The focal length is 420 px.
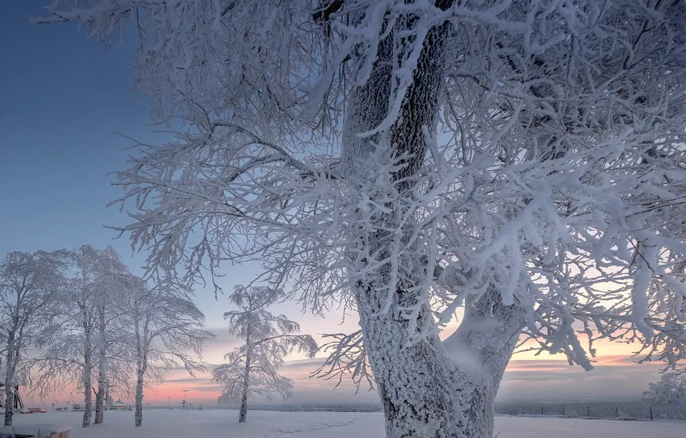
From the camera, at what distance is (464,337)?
465 centimetres

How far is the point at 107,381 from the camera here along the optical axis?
1422cm

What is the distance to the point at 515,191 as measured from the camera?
2567 mm

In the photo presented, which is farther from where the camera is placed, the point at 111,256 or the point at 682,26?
the point at 111,256

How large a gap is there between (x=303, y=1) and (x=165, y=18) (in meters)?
1.23

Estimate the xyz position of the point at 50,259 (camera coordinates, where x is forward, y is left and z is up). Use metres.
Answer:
(14.30, 10.62, -1.46)

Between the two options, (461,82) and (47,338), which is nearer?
(461,82)

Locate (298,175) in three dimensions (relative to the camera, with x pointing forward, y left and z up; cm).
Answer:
(312, 35, 33)

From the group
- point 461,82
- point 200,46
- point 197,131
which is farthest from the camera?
point 461,82

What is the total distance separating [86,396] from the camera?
1412 centimetres

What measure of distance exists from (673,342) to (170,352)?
15.8 m

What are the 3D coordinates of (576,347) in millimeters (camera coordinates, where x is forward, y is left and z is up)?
(2468, -1232, -676)

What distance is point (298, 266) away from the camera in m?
4.13

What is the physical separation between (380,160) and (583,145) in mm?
2072

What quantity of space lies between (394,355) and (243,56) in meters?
2.91

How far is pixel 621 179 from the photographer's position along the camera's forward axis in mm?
2568

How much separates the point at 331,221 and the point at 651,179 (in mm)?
1999

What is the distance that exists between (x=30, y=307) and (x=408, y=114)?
52.9 ft

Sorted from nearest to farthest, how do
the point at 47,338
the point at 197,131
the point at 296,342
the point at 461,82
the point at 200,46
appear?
the point at 200,46
the point at 197,131
the point at 461,82
the point at 47,338
the point at 296,342

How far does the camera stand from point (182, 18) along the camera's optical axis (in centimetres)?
284

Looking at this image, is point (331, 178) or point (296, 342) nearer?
point (331, 178)

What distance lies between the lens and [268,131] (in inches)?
179

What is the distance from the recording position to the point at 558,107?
413cm
